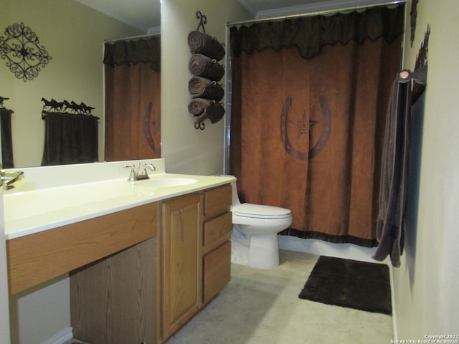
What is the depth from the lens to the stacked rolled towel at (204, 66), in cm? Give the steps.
Edge pixels: (188, 62), (224, 72)
True size across the view: about 27.5 cm
Size in pixels = sqrt((224 - 188)^2 + (72 - 62)^2) = 37 px
Focal length: about 320 px
Distance = focal length * true size / size in pixels = 320 * 27.5 / 37 = 237.8 cm
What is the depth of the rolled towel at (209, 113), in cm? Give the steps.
Edge pixels: (194, 115), (223, 115)
True size across the view: about 23.4 cm
Size in pixels = 223 - 194 = 29 px
Distance = focal length * true size / size in pixels = 320 * 23.4 / 29 = 258.2 cm
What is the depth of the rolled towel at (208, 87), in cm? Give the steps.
Edge pixels: (188, 87), (224, 91)
True size across the view: about 27.1 cm
Size in pixels = sqrt((224 - 188)^2 + (91 - 87)^2) = 36 px
Distance = focal length * true size / size in pixels = 320 * 27.1 / 36 = 240.9 cm
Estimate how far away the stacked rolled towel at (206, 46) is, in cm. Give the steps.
Edge pixels: (187, 39), (225, 51)
True size across the view: about 29.4 cm
Size in pixels = sqrt((225 - 187)^2 + (51 - 39)^2) = 40 px
Distance = focal length * true size / size in pixels = 320 * 29.4 / 40 = 235.2 cm
